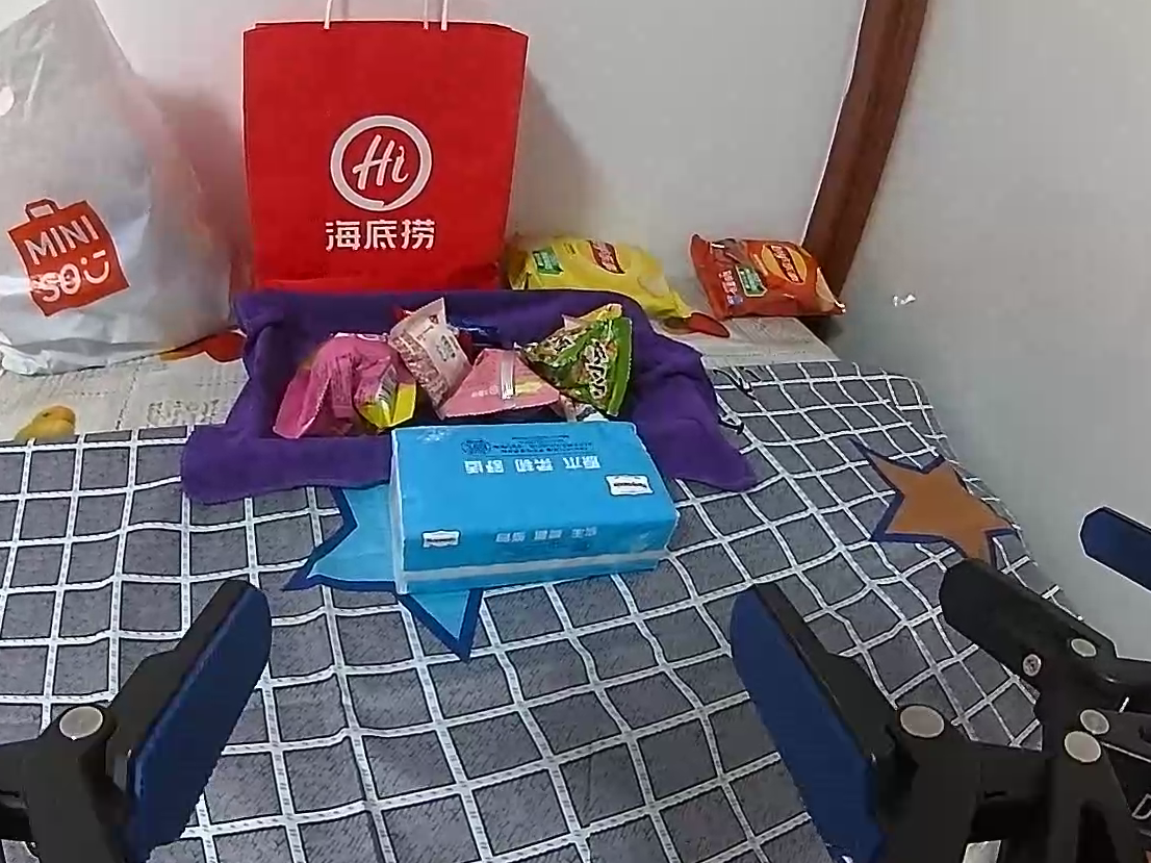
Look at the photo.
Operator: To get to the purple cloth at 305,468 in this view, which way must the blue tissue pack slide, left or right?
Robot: left
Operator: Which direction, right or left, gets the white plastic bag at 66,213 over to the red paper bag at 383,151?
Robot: right
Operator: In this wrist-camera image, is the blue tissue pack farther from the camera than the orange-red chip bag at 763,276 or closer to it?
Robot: closer
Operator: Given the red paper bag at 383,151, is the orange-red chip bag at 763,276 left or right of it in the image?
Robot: right
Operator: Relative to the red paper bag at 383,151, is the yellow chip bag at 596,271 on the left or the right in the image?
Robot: right
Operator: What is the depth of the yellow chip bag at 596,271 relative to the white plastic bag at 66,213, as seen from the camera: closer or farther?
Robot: farther
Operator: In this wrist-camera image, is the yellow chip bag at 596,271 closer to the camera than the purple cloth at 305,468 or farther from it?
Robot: farther
